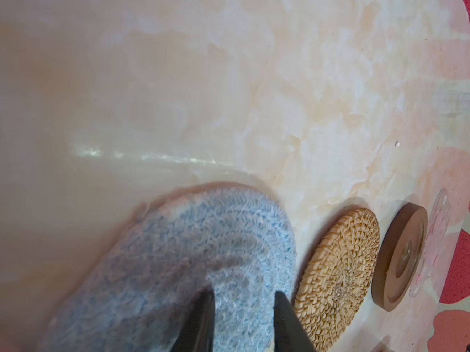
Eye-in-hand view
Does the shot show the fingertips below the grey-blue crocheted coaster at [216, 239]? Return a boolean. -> True.
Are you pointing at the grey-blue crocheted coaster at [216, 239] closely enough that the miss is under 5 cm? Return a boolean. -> True
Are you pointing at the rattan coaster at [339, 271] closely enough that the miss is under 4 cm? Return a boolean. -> False
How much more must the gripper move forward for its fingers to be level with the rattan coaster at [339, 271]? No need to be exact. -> About 6 cm.
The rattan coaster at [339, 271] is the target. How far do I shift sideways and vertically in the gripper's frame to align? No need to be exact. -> Right: 7 cm, down: 5 cm.
